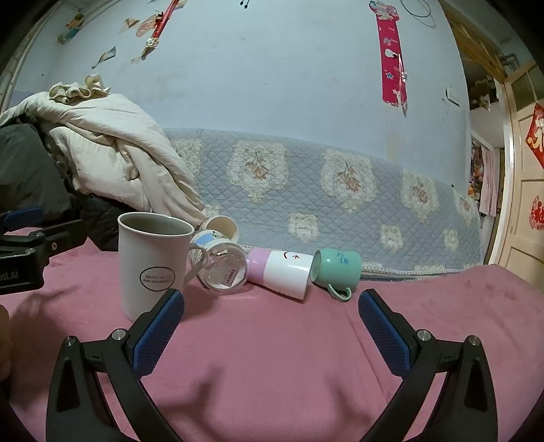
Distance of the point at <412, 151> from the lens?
0.659m
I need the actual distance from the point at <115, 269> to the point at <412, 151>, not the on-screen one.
0.979m
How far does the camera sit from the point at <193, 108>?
0.690m
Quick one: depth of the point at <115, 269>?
0.256m
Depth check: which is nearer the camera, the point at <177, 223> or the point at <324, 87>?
the point at <177, 223>
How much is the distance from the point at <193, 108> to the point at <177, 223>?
0.701m
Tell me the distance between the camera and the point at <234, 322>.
0.239m
